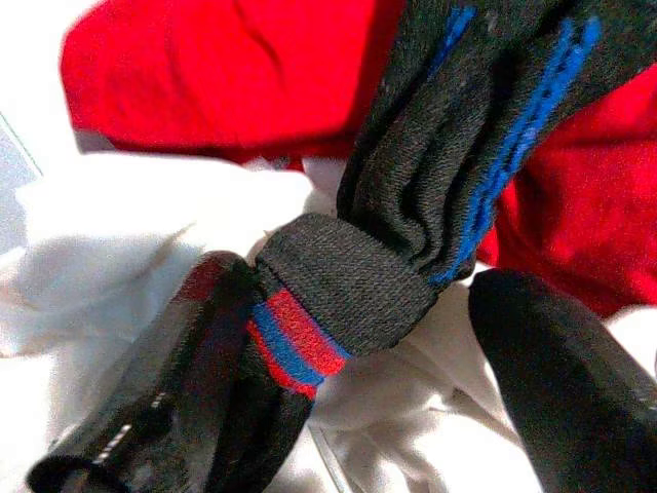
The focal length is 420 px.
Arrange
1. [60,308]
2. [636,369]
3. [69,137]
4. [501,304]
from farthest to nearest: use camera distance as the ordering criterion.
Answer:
[69,137] > [60,308] > [501,304] > [636,369]

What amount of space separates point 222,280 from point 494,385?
0.07 metres

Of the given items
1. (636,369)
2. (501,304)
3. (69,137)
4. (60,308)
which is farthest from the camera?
(69,137)

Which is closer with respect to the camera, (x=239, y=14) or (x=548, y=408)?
(x=548, y=408)

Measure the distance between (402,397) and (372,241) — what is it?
0.159 feet

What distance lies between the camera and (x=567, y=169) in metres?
0.10

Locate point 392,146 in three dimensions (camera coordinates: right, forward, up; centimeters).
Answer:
(1.3, 8.3, 1.9)

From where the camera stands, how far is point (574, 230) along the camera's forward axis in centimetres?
9.9

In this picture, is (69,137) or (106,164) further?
(69,137)

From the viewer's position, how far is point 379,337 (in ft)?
0.29

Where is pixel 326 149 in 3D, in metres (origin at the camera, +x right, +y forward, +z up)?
(0.000, 0.121, 0.027)

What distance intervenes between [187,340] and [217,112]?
66 millimetres

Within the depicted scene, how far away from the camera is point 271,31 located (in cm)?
10.3

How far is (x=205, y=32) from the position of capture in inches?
4.09

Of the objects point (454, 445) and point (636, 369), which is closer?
point (636, 369)

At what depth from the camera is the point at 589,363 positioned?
2.53 inches

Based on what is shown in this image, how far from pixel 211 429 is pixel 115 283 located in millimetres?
62

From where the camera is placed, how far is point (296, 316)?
9.0 centimetres

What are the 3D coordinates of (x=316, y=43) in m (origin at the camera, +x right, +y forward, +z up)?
(-0.003, 0.103, 0.049)

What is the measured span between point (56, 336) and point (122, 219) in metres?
0.04

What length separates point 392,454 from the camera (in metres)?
0.11

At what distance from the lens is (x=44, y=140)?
0.16 metres
